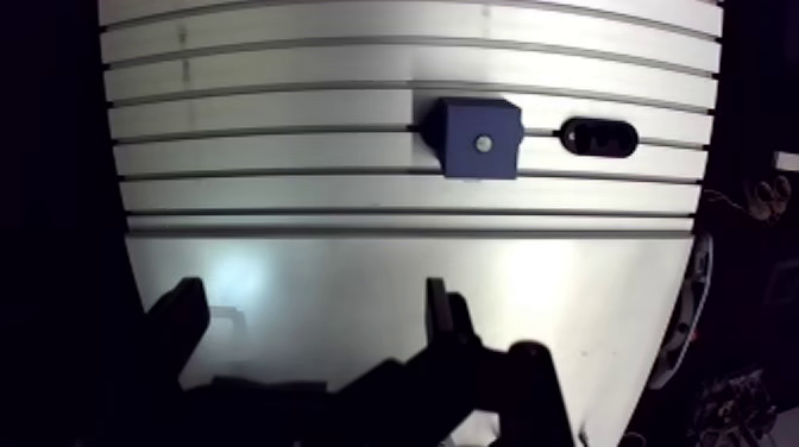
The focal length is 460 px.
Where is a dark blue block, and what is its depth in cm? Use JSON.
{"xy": [472, 131], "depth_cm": 43.4}
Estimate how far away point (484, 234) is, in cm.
55.2
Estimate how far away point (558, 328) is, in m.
0.605
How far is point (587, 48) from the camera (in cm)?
46.0
